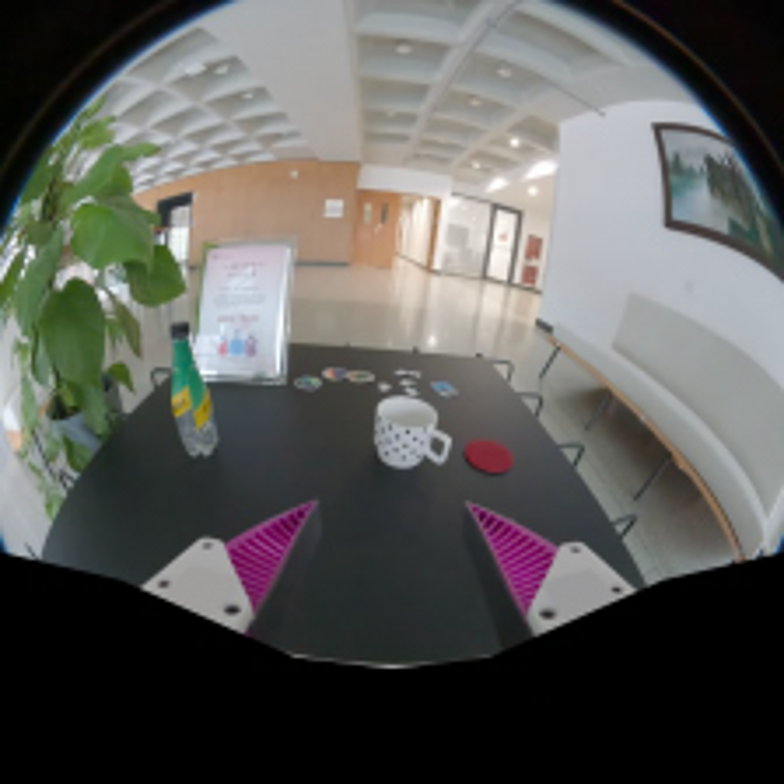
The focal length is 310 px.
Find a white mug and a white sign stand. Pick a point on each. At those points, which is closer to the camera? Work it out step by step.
White mug: pixel (411, 432), depth ≈ 42.3 cm
White sign stand: pixel (243, 309), depth ≈ 61.1 cm
Comparison: 42.3 < 61.1
Closer to the camera: white mug
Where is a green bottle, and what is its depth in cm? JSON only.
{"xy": [194, 397], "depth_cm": 36.2}
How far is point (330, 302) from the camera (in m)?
3.377
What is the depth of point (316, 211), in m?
6.315
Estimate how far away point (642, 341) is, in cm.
153.1
